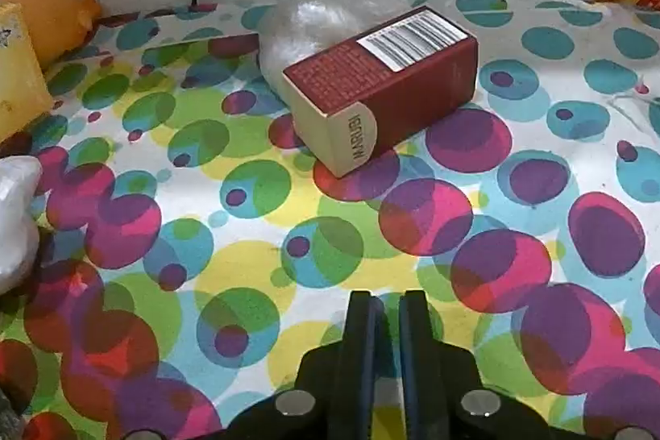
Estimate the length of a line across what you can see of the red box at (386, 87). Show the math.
Physical size ≈ 3.8 cm
Edges: (360, 34), (410, 134)
Size in the image = sqrt((410 - 360)^2 + (134 - 34)^2) = 112 px
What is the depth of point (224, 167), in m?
0.17
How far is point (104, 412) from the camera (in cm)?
11.2
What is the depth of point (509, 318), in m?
0.13
